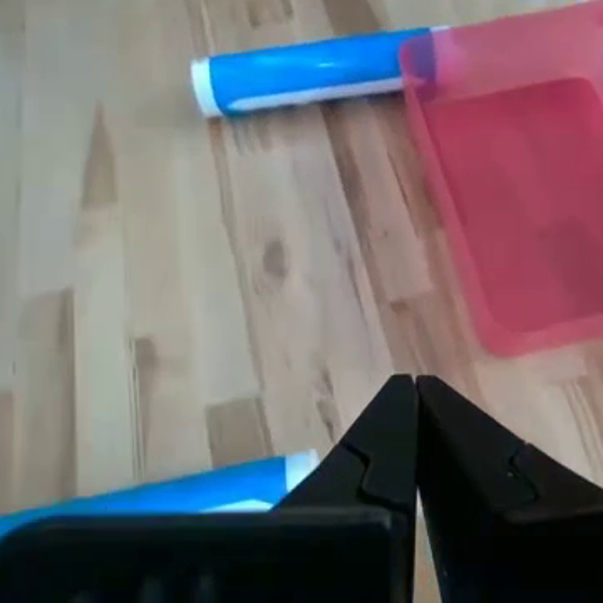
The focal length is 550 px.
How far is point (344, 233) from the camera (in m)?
0.425
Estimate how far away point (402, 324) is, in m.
0.392
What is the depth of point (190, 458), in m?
0.358
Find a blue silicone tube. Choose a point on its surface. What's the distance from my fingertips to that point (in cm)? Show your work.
Where the fingertips would meet: pixel (423, 393), depth ≈ 10.9 cm
Blue silicone tube: pixel (344, 67), depth ≈ 44.4 cm
Ahead = object depth - fingertip depth = 44.4 - 10.9 = 33.5 cm
Right of the fingertips ≈ -3.2 cm
Down from the fingertips ≈ -20.9 cm
Distance = √(ahead² + right² + down²) = √(33.5² + (-3.2)² + (-20.9)²) = 39.6 cm
